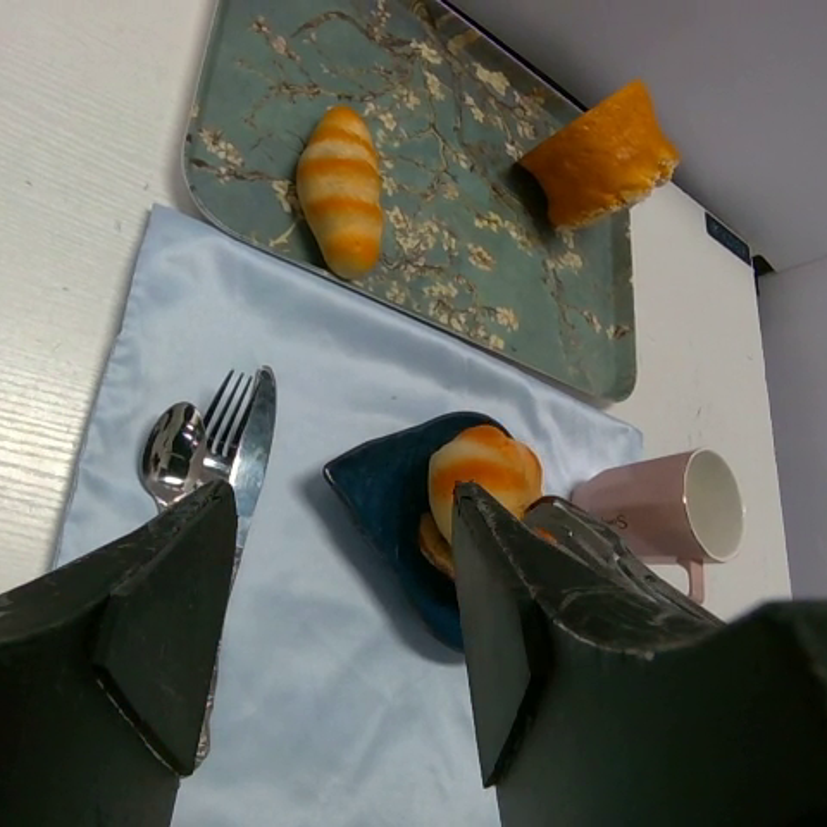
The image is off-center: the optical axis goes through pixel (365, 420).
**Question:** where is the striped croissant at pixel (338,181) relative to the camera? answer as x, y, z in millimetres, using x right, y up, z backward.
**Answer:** [-18, 154, -436]

